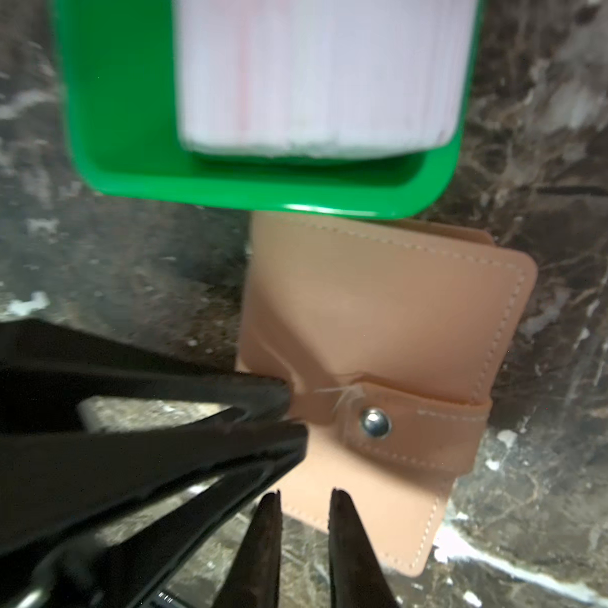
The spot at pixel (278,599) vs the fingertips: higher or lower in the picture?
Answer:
lower
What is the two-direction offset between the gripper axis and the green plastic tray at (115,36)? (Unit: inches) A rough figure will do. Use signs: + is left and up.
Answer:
[+2, +4]
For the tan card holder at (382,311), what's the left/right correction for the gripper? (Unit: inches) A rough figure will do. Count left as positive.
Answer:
-1
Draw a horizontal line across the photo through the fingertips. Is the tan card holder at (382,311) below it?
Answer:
no
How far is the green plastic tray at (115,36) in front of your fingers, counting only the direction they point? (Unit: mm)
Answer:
42
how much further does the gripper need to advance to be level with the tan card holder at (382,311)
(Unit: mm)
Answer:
26
